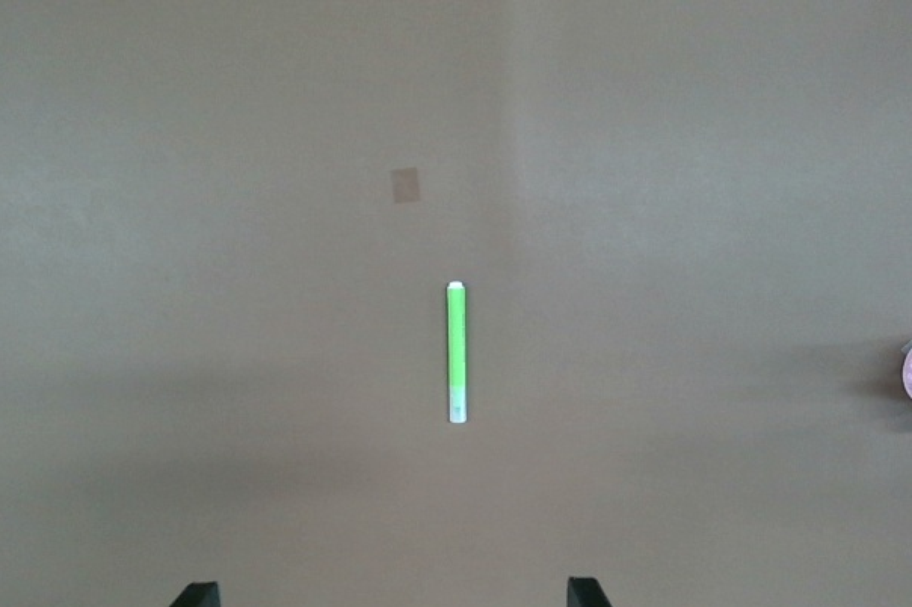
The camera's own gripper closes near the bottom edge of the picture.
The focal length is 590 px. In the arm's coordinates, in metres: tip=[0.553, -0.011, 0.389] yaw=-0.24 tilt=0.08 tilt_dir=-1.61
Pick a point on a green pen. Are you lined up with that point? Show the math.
Green pen: at (456, 290)
Spot straight below the gripper: (416, 364)
Gap right in the picture ~ 0.039 m
Gap up in the picture ~ 0.069 m
Picture right, in the arm's axes = (cos(yaw), sin(yaw)) = (cos(-0.24), sin(-0.24)) = (0.971, -0.238)
Picture up, in the arm's axes = (-sin(yaw), cos(yaw)) = (0.238, 0.971)
Move = gap right * picture right + gap up * picture up = 0.039 * (0.971, -0.238) + 0.069 * (0.238, 0.971) = (0.054, 0.058) m
Goal = tip + move = (0.553, -0.011) + (0.054, 0.058) = (0.607, 0.047) m
Distance to move = sqrt(0.054**2 + 0.058**2) = 0.079 m
Lined up (within 0.02 m)? 0.079 >= 0.02, so no
